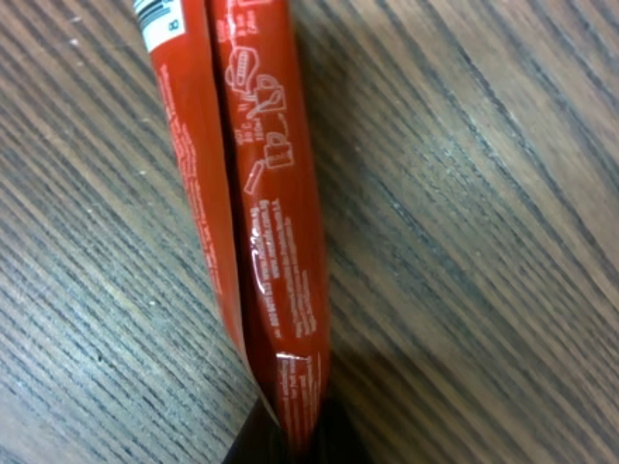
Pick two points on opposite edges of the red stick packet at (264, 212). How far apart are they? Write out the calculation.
Actual span ≈ 2.1 cm
Opposite edges: (199, 231), (317, 198)
Span in pixels = sqrt((317 - 199)^2 + (231 - 198)^2) = 123 px
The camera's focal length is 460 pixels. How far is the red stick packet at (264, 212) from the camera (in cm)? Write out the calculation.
Distance = focal length * actual span / span in pixels = 460 * 2.1 / 123 = 7.9 cm
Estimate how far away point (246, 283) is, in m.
0.078
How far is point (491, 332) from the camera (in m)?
0.093
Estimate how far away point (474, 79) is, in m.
0.084
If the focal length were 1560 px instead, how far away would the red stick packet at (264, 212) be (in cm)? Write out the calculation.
Distance = focal length * actual span / span in pixels = 1560 * 2.1 / 123 = 26.6 cm
